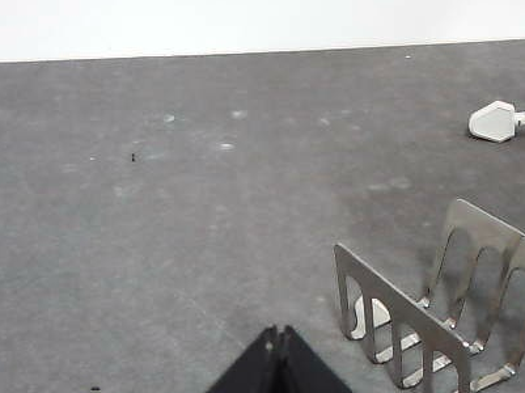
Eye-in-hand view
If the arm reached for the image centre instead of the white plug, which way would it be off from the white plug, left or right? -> left
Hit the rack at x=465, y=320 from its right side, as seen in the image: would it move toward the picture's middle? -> yes
